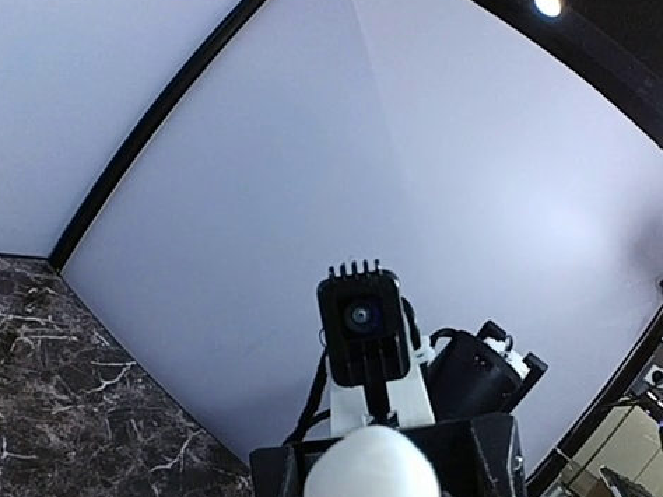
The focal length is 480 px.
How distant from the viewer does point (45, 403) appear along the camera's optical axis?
0.54 metres

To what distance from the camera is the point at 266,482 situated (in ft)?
0.57

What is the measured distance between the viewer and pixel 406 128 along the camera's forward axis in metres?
0.84

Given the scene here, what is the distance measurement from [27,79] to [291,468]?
71.2cm

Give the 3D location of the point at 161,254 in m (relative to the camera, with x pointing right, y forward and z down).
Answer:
(-0.336, 0.911, 0.010)

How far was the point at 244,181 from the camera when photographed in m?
0.89

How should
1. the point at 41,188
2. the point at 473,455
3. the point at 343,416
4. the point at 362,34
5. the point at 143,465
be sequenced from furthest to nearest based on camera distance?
the point at 362,34, the point at 41,188, the point at 143,465, the point at 343,416, the point at 473,455

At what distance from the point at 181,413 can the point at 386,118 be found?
0.64 m

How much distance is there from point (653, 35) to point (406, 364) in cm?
255.3

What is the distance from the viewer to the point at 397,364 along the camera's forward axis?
0.21 meters

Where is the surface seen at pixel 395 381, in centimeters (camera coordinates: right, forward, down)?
(3.1, 22.6, 6.4)

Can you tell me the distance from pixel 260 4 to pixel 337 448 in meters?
1.02

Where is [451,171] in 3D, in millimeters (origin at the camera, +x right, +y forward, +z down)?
(210, 821, -136)

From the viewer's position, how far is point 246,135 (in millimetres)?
898

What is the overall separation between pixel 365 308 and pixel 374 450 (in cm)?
13.8

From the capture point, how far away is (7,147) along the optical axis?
2.146 ft

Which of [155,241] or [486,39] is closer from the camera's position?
[486,39]

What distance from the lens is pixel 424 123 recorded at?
0.84 meters

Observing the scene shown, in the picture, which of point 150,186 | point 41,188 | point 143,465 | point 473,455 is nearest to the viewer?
point 473,455

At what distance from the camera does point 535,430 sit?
2.474 feet

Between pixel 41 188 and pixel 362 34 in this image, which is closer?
pixel 41 188

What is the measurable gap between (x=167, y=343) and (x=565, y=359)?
2.444 feet
